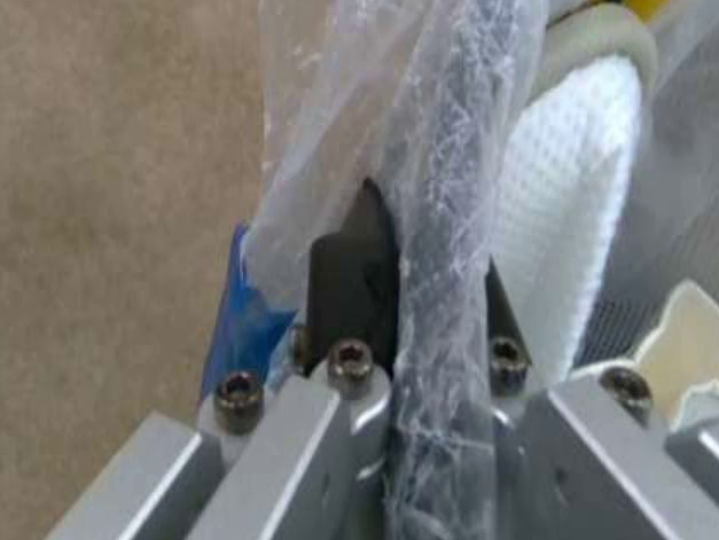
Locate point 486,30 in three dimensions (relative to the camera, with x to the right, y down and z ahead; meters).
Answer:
(0.020, -0.029, 0.089)

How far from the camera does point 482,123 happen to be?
0.088 metres

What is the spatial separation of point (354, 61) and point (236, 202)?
0.411m

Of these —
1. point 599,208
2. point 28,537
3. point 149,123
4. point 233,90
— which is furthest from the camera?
point 233,90

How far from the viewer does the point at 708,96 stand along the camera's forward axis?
0.626 feet

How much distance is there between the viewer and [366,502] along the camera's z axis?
3.63 inches

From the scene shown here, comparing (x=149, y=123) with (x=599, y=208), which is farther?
(x=149, y=123)

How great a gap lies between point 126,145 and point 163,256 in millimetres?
90

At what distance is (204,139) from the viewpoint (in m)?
0.520

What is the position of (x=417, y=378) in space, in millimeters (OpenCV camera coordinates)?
(9, 13, 89)

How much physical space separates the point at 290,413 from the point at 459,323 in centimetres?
2.8

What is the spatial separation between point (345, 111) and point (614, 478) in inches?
2.91

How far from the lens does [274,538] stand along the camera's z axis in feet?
0.220

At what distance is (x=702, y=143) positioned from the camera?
0.202 m

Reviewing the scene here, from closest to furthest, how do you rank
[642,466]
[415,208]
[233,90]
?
[642,466] < [415,208] < [233,90]

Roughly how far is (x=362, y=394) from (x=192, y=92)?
494mm

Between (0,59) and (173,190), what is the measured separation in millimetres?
177

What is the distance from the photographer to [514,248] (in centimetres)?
14.3

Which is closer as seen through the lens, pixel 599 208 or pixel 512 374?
pixel 512 374

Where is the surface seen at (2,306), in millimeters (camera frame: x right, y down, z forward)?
(-264, 20, 404)

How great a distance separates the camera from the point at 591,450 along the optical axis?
0.075 metres

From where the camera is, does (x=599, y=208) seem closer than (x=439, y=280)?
No

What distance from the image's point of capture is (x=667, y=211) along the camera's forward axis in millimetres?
221
